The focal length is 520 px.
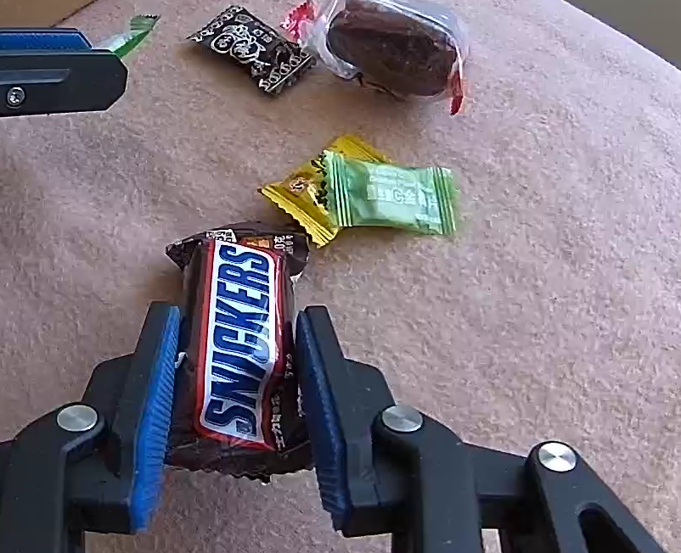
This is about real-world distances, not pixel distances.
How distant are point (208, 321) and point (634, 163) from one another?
179 millimetres

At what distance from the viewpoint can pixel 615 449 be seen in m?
0.140

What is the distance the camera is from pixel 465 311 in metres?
0.156

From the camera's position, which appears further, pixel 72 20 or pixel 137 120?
pixel 72 20

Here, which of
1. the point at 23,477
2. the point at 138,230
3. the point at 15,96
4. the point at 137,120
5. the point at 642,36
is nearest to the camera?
the point at 23,477

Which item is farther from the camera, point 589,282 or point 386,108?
point 386,108

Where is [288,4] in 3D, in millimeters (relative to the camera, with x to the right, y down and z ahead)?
(-20, -122, 213)

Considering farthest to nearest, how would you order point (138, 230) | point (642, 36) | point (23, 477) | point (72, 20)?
point (642, 36)
point (72, 20)
point (138, 230)
point (23, 477)

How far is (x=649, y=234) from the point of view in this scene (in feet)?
0.576

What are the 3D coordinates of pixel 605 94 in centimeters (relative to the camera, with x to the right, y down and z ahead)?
(12.5, -7.5, 20.7)

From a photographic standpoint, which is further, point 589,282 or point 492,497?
point 589,282

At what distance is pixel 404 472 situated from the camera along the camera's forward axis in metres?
0.076

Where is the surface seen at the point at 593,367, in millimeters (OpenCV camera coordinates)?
(81, 31, 151)

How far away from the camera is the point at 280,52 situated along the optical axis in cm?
18.9

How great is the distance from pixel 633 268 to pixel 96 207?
0.188 metres

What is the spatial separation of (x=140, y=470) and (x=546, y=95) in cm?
20.4

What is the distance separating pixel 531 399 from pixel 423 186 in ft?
0.251

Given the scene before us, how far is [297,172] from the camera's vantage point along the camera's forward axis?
16.3cm

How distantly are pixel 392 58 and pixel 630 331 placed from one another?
0.125m

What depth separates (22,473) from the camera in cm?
6.1

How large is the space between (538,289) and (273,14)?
158 millimetres

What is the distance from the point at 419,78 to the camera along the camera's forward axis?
0.174 meters

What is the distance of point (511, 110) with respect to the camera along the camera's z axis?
19.5 cm
